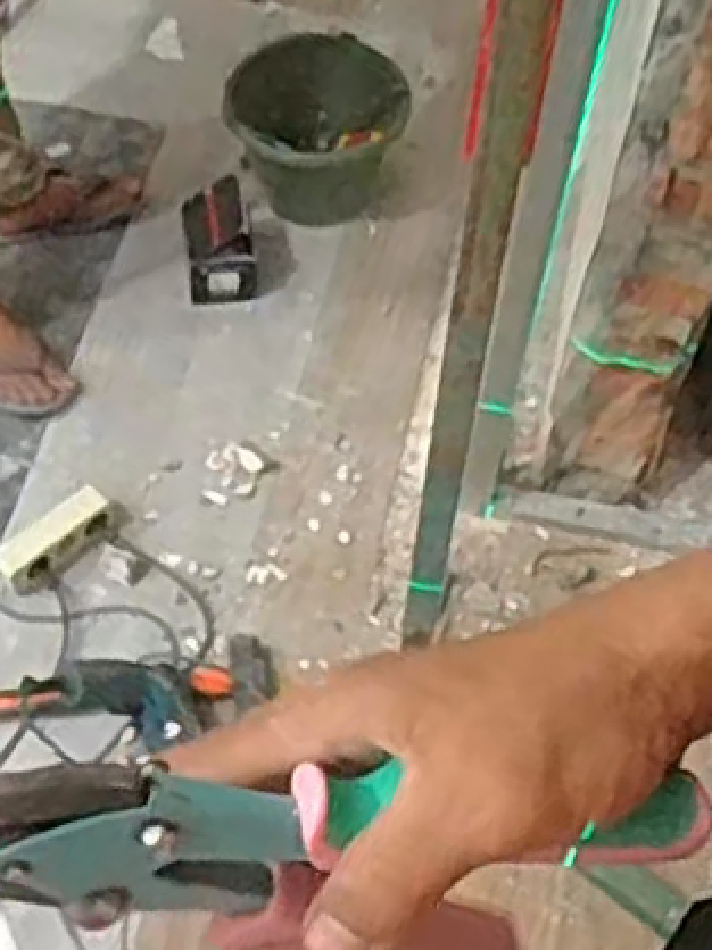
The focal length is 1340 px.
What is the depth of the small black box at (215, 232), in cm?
184.9
